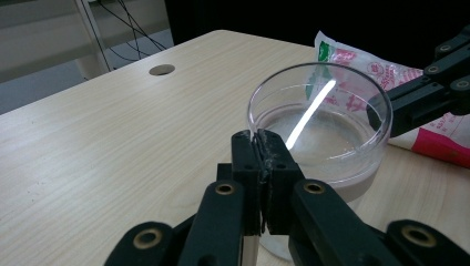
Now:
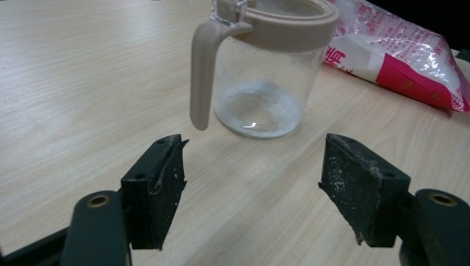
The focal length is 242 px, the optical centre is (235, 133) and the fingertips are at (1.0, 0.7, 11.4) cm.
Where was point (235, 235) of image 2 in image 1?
out of view
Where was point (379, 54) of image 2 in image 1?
[414, 129]
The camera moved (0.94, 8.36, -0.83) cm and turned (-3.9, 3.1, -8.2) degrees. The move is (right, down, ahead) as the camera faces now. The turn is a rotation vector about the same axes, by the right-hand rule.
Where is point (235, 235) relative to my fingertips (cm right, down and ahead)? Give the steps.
Match in image 1: out of view, so can't triangulate
Depth by eye ≈ 13.5 cm
Right of the camera = (x - centre x) · depth / focal length = (235 - 235) · 13.5 / 242 = 0.0 cm
Down from the camera = (y - centre y) · depth / focal length = (235 - 133) · 13.5 / 242 = 5.7 cm
From the fingertips = (right, down, depth) - fingertips = (0.0, 5.7, 13.5) - (1.0, 0.7, 11.4) = (-1.0, 5.0, 2.1) cm
If I closed now, would that point be between the fingertips? no
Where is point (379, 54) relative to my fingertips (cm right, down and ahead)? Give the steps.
Match in image 1: (414, 129)
Lens distortion: small
With the camera's turn undone = (414, 129) rotated by (3.9, -3.1, 8.2) degrees = (394, 137)
Shift in y = 137 - 54 = 83 px
Pixels from centre = 137 - 133 = 4 px
Depth = (focal length · move down - pixels from centre · move ahead) / shift = (242 · 8.36 - 4 · (-0.83)) / 83 = (2023.12 - (-3.32)) / 83 = 2026.44 / 83 = 24.4 cm
Right of the camera ≈ 14.8 cm
Down from the camera ≈ -8.0 cm
From the fingertips = (right, down, depth) - fingertips = (14.8, -8.0, 24.4) - (1.0, 0.7, 11.4) = (13.8, -8.7, 13.0) cm
If I closed now, would that point be between the fingertips? no
